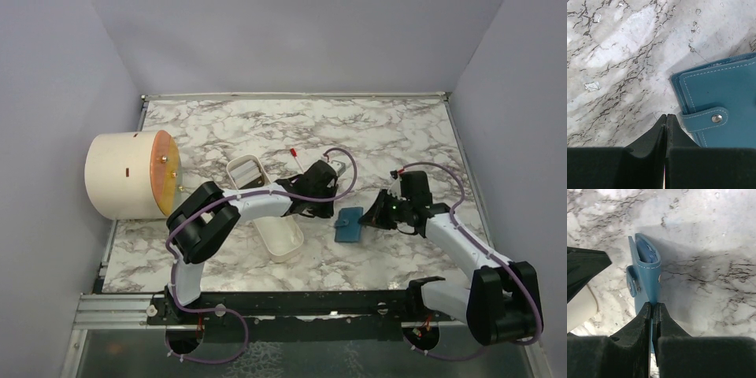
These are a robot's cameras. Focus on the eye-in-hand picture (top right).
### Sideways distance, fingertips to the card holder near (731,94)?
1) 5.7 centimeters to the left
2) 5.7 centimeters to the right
2

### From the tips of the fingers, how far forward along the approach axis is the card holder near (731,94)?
1.6 centimeters.

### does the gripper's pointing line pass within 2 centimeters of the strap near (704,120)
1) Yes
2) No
2

